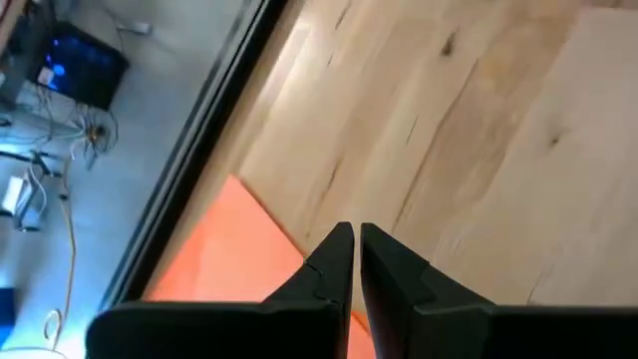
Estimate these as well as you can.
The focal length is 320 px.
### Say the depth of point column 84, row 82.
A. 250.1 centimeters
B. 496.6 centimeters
A

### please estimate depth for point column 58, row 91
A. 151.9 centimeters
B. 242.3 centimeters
B

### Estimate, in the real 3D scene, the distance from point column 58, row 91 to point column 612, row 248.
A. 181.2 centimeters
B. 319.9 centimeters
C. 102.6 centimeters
B

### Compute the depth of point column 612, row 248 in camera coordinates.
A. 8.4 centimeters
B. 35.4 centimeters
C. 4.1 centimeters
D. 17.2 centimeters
D

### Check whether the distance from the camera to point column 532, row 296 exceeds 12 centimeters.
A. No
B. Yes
B

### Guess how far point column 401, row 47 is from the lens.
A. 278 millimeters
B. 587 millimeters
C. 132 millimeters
A

